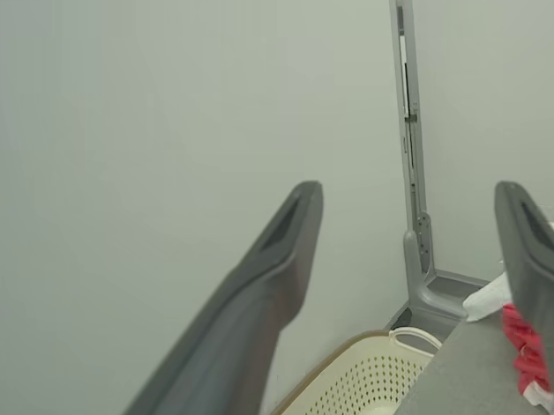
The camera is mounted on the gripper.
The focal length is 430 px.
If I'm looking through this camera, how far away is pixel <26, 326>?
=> Looks like 455 mm.
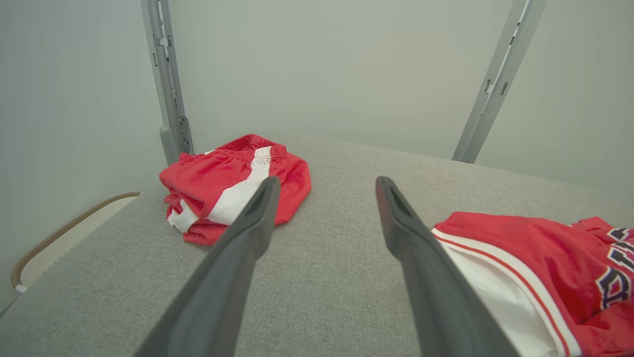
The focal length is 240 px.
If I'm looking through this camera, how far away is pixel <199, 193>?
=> Looks like 232 mm.
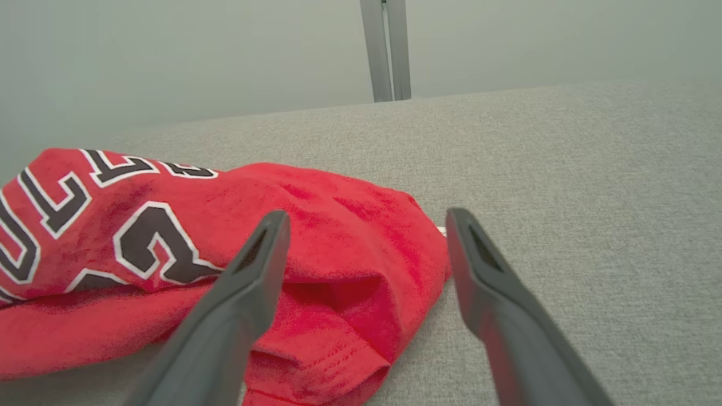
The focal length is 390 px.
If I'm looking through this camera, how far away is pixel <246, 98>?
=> Looks like 786 mm.
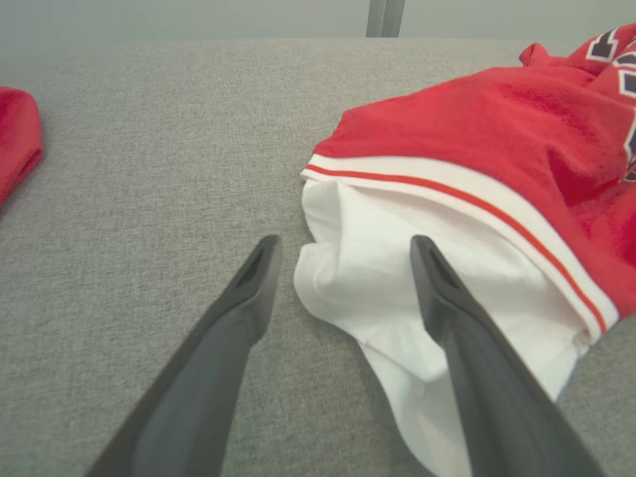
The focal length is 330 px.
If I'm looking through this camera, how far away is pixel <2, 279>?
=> Looks like 140 mm.
